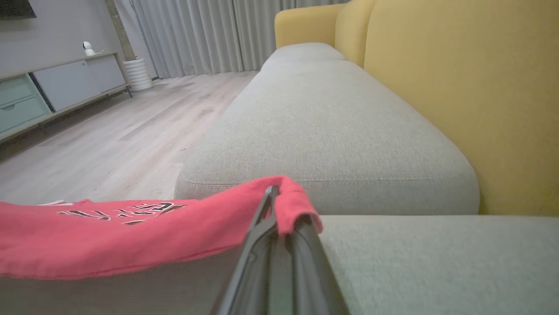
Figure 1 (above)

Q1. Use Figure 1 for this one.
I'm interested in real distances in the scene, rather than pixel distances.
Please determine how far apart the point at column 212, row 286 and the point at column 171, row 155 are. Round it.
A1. The 3D distance between the point at column 212, row 286 and the point at column 171, row 155 comes to 118 centimetres.

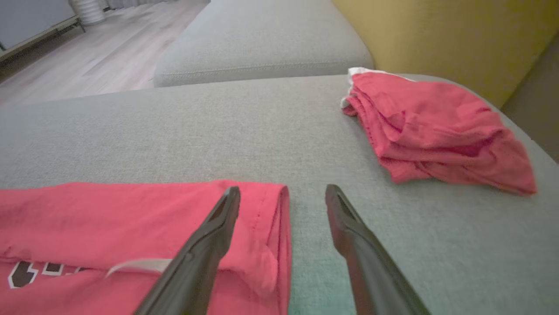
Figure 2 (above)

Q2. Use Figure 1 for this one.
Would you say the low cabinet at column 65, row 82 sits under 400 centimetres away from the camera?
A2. Yes

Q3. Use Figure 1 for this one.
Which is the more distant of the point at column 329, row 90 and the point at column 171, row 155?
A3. Ranking the point at column 329, row 90 and the point at column 171, row 155 by depth, the farther comes out as the point at column 171, row 155.

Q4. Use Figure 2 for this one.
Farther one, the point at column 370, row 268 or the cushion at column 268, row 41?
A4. Of the point at column 370, row 268 and the cushion at column 268, row 41, the one sitting further away is the cushion at column 268, row 41.

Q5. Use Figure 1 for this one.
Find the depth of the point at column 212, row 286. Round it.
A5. The z-distance from the camera to the point at column 212, row 286 is 17 centimetres.

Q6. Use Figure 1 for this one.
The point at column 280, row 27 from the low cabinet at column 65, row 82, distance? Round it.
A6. The estimated distance from the low cabinet at column 65, row 82 to the point at column 280, row 27 is 204 centimetres.

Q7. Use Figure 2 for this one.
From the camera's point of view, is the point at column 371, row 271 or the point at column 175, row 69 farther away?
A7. Of the two, the point at column 175, row 69 and the point at column 371, row 271, the farther is the point at column 175, row 69.

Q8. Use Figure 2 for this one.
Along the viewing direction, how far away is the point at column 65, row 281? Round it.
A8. The point at column 65, row 281 lies at roughly 14 centimetres from the camera.

